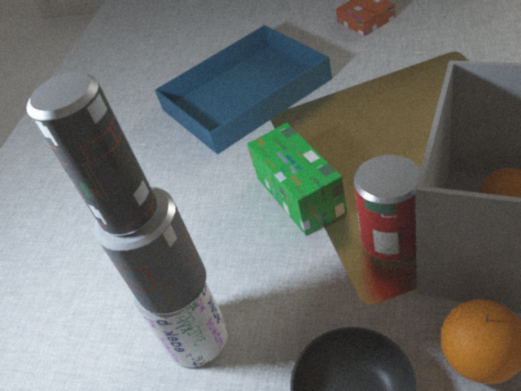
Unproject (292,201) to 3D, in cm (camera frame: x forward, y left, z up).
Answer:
(69.3, -4.0, -0.8)

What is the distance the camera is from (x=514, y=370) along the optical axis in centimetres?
50.9

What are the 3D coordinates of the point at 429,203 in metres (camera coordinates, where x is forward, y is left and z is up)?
(0.516, -0.155, -0.007)

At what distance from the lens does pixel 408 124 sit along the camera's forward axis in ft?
2.700

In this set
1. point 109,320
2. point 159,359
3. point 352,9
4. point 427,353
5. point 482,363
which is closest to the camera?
point 482,363

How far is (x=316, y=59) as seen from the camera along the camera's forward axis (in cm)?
93.9

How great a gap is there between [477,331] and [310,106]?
1.587ft

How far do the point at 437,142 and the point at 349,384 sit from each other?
263mm

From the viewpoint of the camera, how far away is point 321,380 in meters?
0.578

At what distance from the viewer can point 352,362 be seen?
585 mm

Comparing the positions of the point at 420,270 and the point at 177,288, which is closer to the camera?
the point at 177,288

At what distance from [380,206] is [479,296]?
0.141 meters

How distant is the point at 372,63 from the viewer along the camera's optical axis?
37.21 inches

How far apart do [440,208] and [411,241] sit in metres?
0.131

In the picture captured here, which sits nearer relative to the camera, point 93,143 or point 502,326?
point 93,143

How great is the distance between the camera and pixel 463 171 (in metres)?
0.733

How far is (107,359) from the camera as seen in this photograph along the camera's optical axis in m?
0.656
